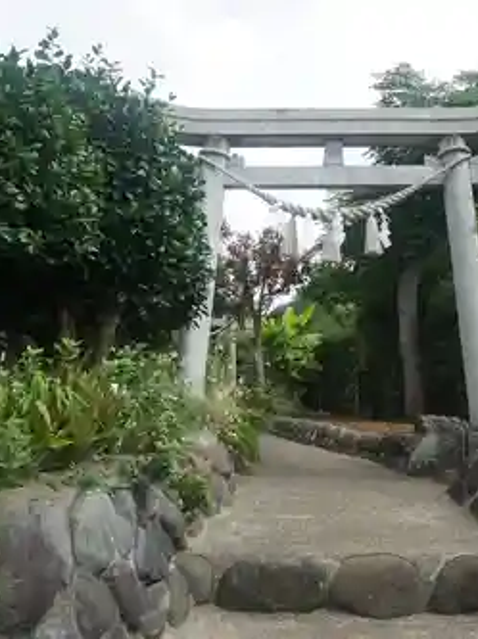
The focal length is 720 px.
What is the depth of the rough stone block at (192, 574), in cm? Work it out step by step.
Edge pixels: (184, 551), (210, 601)
True size ≈ 27.0 cm
Size in pixels = √((210 − 184)² + (601 − 551)²) = 56 px
Depth = focal length × true size / size in pixels = 720 × 27.0 / 56 = 347.1 cm
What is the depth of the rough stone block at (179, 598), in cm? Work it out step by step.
Edge pixels: (176, 568), (177, 626)
True size ≈ 26.4 cm
Size in pixels = √((177 − 176)² + (626 − 568)²) = 58 px
Depth = focal length × true size / size in pixels = 720 × 26.4 / 58 = 327.7 cm
